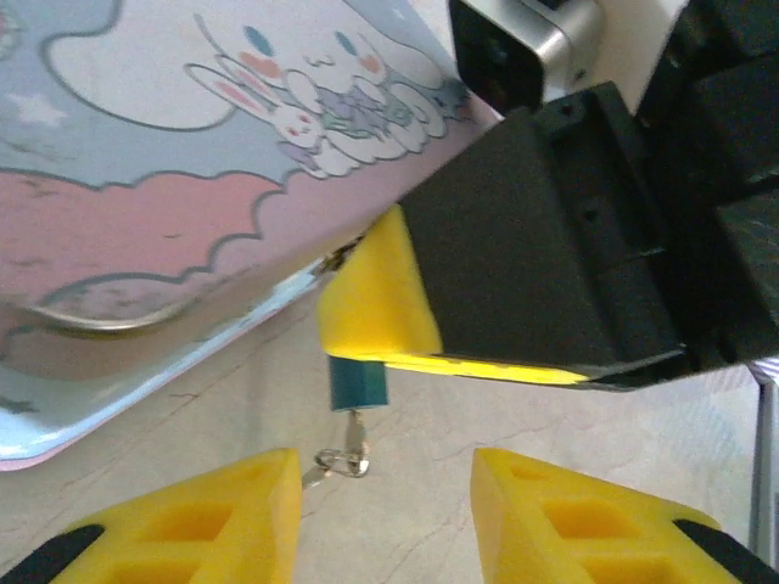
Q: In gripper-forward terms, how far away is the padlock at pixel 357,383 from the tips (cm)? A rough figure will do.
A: Looks like 3 cm.
